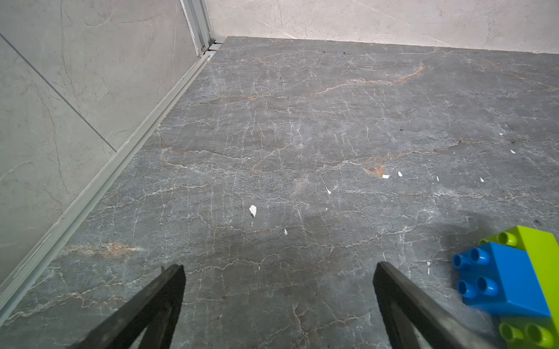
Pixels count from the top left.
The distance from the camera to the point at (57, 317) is 5.3 inches.
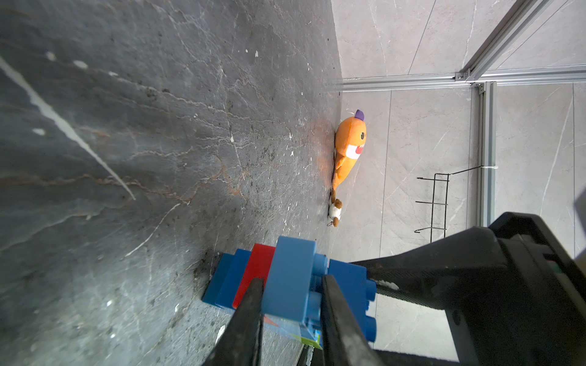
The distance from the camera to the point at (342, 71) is 29.1 inches.
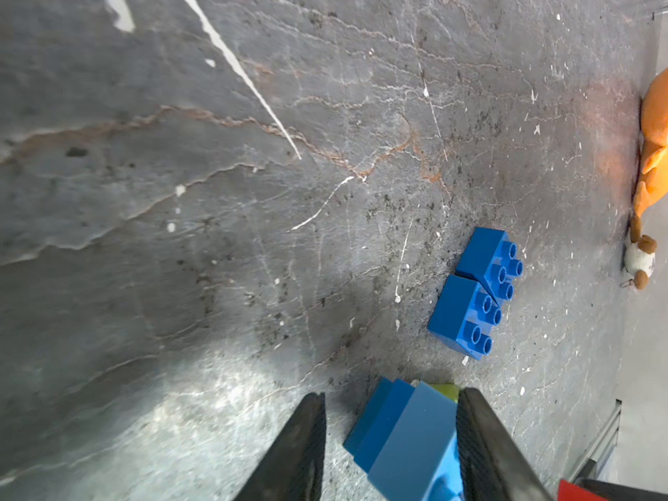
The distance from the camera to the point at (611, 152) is 14.8 inches.
